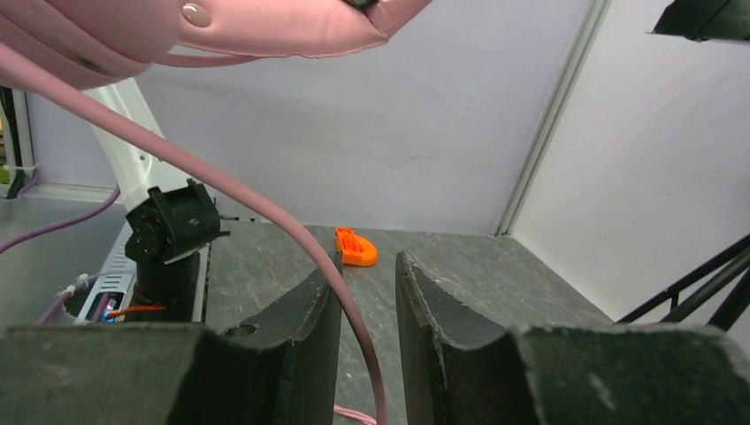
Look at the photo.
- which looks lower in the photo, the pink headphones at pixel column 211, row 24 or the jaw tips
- the jaw tips
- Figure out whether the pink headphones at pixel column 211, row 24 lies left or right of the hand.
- left
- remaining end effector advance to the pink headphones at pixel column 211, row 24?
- about 3.4in
